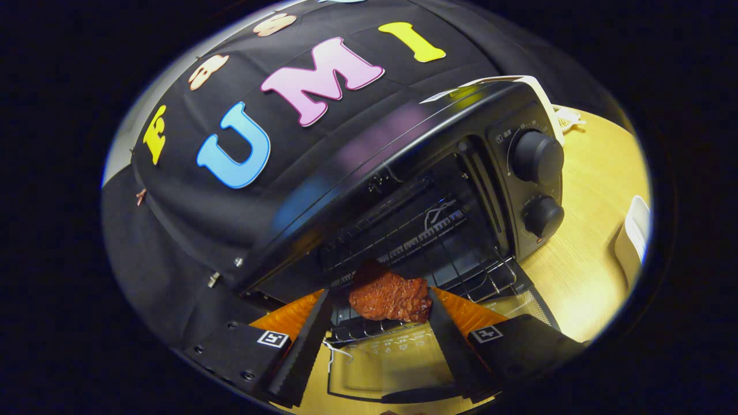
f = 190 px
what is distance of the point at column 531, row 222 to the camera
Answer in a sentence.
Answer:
It's 10.4 cm away.
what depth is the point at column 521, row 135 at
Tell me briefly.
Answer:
Depth: 7.1 cm.
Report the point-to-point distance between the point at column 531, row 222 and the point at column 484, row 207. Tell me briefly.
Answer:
Around 4.5 cm, point to point.
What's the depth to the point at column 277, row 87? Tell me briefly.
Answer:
44.7 cm from the camera.
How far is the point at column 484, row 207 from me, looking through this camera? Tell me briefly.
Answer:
Close to 11.1 cm.
